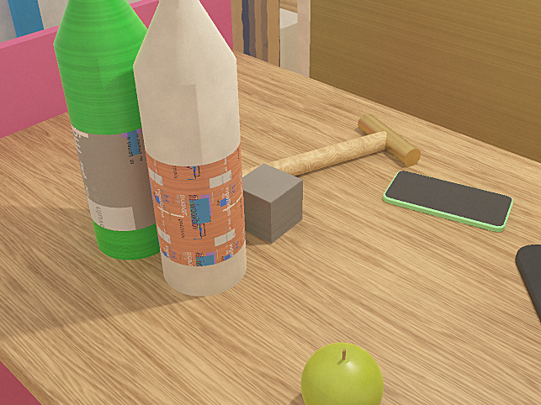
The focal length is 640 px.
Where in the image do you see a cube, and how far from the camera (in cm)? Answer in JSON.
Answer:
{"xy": [271, 202], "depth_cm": 68.3}

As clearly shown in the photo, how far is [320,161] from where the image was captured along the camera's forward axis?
0.82m

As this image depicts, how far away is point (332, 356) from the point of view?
0.51m

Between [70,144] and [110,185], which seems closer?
[110,185]

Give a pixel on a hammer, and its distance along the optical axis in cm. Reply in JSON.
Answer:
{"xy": [351, 149], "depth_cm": 83.8}

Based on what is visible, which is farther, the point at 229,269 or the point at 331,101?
the point at 331,101

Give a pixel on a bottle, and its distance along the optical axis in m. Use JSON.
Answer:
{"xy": [192, 139], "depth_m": 0.544}

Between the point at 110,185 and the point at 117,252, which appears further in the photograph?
the point at 117,252

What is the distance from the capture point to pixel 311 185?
0.81 meters

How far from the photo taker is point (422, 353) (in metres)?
0.58

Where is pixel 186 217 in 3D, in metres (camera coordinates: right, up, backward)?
(-0.077, -0.013, -0.592)

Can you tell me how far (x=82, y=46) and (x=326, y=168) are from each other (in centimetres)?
37.7

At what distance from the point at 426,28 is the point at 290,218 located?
611 millimetres

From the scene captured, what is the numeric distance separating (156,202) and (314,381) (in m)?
0.22

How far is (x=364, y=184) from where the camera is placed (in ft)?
2.65

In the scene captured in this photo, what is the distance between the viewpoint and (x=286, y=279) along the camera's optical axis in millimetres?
668

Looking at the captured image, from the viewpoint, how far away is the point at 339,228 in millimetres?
735

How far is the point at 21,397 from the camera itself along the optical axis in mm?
1147

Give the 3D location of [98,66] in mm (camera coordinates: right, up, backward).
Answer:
(-151, 120, -567)

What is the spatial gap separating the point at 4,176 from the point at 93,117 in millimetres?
302
